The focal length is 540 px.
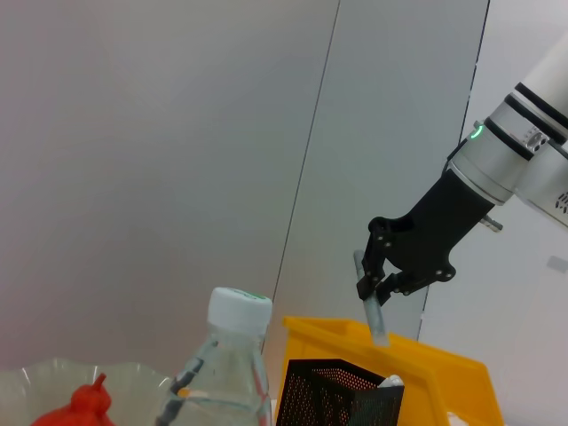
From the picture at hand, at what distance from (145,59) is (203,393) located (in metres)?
0.346

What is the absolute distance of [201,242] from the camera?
0.583m

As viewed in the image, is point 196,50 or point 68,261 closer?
point 68,261

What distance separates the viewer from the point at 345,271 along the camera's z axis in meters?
0.787

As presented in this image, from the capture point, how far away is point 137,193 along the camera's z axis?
0.517 m

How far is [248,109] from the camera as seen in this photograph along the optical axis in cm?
60.2

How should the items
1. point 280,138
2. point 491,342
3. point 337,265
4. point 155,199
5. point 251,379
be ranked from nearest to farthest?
1. point 251,379
2. point 155,199
3. point 280,138
4. point 337,265
5. point 491,342

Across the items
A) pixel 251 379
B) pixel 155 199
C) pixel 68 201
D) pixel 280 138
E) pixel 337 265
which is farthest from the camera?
pixel 337 265

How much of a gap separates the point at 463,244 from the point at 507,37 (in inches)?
14.66

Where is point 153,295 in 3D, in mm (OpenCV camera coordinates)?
(-125, 81, 548)

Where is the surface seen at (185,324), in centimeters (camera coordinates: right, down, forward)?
(-10.0, 11.7, 58.3)

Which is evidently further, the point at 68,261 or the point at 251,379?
the point at 68,261

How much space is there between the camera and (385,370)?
0.528 meters

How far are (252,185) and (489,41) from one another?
1.996 ft

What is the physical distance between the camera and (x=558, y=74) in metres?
0.378

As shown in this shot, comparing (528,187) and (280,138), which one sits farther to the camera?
(280,138)

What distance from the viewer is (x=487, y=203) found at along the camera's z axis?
0.415 m

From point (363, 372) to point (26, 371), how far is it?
0.291m

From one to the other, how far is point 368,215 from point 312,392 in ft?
1.360

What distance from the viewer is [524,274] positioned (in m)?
0.888

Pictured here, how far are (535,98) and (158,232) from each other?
35.4cm

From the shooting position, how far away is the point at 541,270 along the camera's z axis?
87.4 cm

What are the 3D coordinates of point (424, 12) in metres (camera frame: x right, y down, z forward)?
(0.224, -0.311, 0.834)
